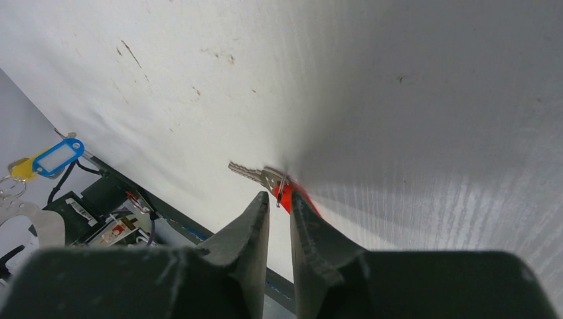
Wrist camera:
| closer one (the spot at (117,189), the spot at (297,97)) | the spot at (297,97) |
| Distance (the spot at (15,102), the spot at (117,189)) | 34.2 cm |
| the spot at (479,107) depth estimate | 7.5 cm |
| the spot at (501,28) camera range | 6.2 cm |
